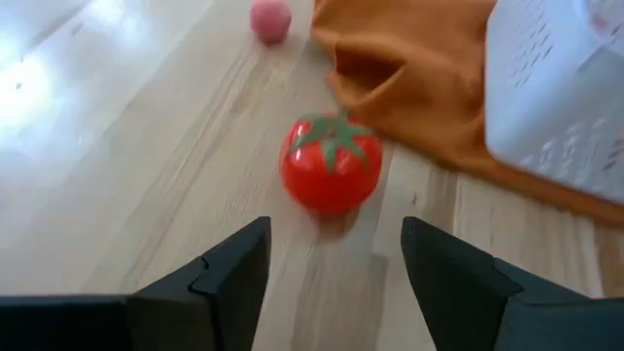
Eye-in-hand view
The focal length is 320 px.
From the hand's current position, the orange cloth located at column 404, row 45 is to the right.
In the tool frame, the red toy tomato is offset from the fingertips by 0.1 cm to the left, 1.7 cm up and 4.7 cm forward.
The gripper's remaining advance to be level with the orange cloth is 13.1 cm.
